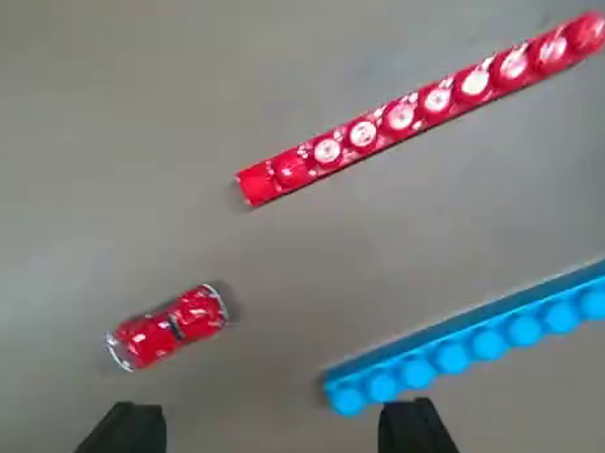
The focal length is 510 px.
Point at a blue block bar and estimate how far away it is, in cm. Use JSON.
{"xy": [524, 324], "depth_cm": 41.6}
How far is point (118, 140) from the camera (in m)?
0.46
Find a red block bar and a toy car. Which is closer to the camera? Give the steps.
Red block bar: pixel (419, 110), depth ≈ 40.0 cm
Toy car: pixel (168, 324), depth ≈ 44.4 cm
Depths: 40.0 < 44.4
Closer to the camera: red block bar
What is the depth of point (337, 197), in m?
0.46
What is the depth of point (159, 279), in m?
0.47
